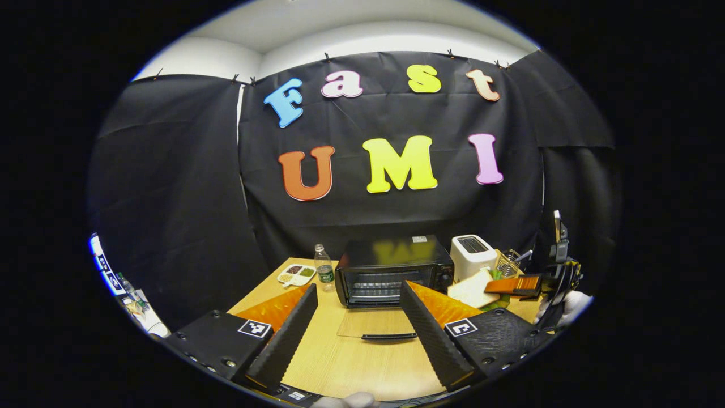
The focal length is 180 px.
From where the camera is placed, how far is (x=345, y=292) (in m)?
0.490

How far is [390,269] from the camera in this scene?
0.441 metres

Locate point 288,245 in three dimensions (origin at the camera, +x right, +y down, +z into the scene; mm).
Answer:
(-418, 242, 972)

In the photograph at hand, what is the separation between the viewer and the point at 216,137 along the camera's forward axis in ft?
2.146

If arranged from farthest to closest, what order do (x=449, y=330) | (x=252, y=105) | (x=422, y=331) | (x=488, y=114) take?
(x=252, y=105), (x=488, y=114), (x=422, y=331), (x=449, y=330)

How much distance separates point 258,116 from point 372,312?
4.033 ft

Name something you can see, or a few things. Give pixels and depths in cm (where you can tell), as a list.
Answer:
- plain white ceiling [348, 13]
- electric oven [394, 270]: 44.0 cm
- tabletop [362, 368]

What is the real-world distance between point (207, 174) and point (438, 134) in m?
1.175

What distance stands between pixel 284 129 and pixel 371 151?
1.649ft

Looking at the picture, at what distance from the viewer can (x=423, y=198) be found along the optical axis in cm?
82.1

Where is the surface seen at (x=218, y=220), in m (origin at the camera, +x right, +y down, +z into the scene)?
(-0.719, 0.065, 0.713)

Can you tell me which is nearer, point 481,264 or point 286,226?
point 481,264

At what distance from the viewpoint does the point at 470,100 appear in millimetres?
659

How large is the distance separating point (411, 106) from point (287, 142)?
678mm

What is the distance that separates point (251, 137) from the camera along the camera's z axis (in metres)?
0.833

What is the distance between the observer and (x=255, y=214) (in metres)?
0.922

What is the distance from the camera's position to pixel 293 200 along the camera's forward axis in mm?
903
